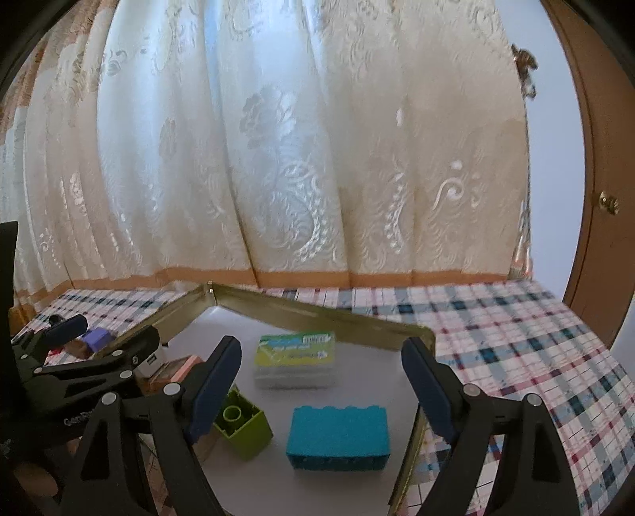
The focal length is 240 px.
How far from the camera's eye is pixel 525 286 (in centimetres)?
33.8

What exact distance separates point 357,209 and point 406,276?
129 millimetres

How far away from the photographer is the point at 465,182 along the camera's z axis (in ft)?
0.927

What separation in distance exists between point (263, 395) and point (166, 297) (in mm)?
296

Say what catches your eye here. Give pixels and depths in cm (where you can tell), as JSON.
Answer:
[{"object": "green-labelled clear box", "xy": [296, 359]}, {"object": "teal block", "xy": [337, 437], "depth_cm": 12.9}, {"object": "lime green brick", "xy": [244, 427], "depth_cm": 12.5}]

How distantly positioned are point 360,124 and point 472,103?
16.9cm

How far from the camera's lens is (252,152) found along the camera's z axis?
0.295m

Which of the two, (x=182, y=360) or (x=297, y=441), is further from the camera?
(x=182, y=360)

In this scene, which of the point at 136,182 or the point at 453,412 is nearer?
the point at 453,412

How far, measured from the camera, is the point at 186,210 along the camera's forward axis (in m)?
0.339

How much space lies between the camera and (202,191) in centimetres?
31.2

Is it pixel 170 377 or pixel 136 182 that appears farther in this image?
pixel 136 182

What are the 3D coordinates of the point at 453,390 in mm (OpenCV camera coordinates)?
(47, 41, 69)

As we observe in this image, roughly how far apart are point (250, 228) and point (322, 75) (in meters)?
0.251

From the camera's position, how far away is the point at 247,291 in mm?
290

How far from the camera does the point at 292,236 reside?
1.135 feet

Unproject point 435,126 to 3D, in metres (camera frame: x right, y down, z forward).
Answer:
(0.152, -0.193, 0.252)

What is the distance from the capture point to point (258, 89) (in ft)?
0.813
